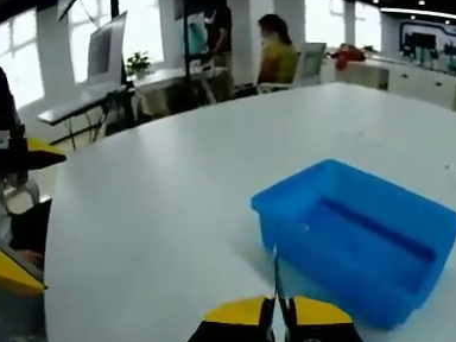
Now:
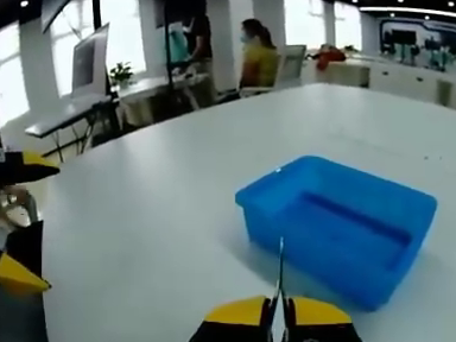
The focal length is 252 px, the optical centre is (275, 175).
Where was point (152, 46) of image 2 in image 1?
[171, 38]
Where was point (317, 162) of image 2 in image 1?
[337, 167]
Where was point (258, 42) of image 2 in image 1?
[277, 38]
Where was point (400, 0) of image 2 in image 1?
[421, 3]
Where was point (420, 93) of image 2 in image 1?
[439, 98]
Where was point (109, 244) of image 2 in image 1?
[116, 240]
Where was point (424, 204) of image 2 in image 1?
[448, 220]
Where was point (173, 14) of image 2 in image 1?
[193, 7]
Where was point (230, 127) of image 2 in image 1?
[247, 124]
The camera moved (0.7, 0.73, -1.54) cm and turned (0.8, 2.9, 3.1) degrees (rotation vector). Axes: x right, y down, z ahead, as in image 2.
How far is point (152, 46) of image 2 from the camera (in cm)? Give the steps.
Same point in image 1: (171, 38)
Lens distortion: too large to triangulate
Depth by eye ~ 361.0 cm
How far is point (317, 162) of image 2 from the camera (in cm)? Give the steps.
Same point in image 1: (337, 167)
Lens distortion: small
Without the rotation = (337, 167) rotated by (-0.8, -2.9, -3.1) degrees = (323, 168)
Shift in x = 323 - 317 = 6 px, too small to triangulate
Depth by eye ~ 30.0 cm
